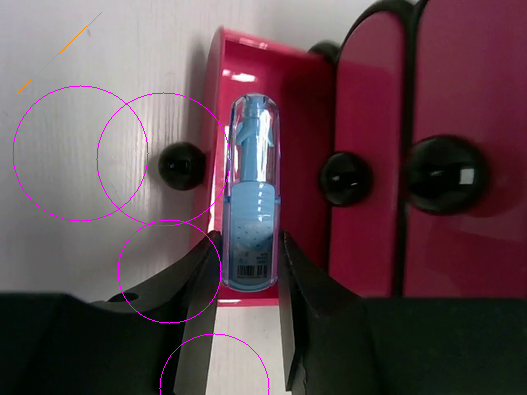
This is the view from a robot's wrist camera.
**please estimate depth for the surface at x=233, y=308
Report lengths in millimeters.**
252 mm.

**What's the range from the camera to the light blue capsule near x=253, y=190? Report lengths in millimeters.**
142 mm.

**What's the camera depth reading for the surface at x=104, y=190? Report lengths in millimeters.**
210 mm.

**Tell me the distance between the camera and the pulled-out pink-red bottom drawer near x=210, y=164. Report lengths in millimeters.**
190 mm.

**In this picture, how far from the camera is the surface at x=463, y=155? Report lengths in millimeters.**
112 mm.

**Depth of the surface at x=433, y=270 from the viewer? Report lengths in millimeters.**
135 mm.

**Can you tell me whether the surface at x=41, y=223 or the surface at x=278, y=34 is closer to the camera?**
The surface at x=41, y=223.

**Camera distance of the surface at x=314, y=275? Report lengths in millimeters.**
93 mm.

